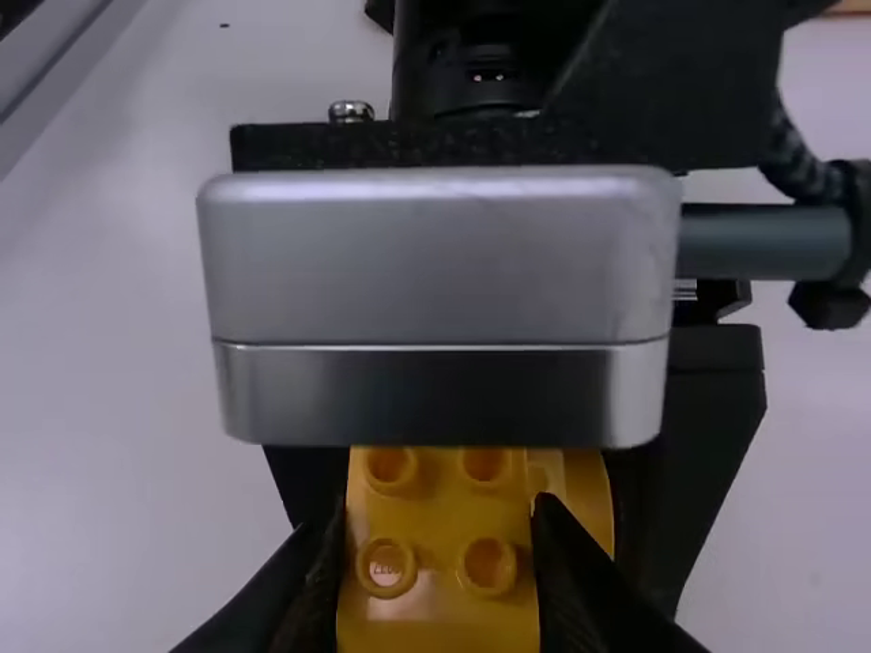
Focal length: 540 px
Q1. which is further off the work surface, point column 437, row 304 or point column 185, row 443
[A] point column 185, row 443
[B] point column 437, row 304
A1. [B]

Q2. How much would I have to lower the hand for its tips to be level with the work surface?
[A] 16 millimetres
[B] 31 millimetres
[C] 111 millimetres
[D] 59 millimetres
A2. [D]

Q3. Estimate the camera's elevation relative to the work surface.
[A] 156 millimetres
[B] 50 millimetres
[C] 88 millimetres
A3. [A]

